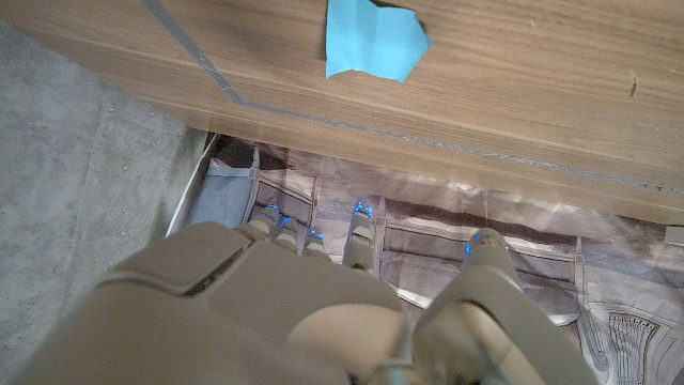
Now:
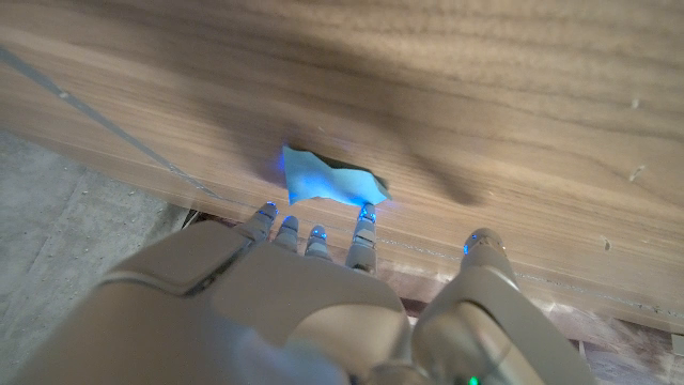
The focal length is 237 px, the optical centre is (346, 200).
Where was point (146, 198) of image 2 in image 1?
[166, 120]
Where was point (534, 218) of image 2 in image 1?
[569, 58]
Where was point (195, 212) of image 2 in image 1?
[213, 134]
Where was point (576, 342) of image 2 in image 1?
[575, 238]
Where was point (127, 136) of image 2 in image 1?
[163, 12]
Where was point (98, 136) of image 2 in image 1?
[131, 20]
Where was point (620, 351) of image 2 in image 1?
[614, 243]
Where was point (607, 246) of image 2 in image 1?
[633, 89]
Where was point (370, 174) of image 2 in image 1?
[413, 18]
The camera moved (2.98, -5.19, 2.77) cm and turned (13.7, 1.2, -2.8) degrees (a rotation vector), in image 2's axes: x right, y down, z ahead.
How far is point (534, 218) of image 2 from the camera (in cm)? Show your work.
Match in image 1: (569, 58)
Lens distortion: small, but non-square pixels can throw off triangulation
Estimated depth ≈ 15.4 cm
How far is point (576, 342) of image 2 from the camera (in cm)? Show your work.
Match in image 1: (575, 238)
Lens distortion: small, but non-square pixels can throw off triangulation
Estimated depth ≈ 61.1 cm
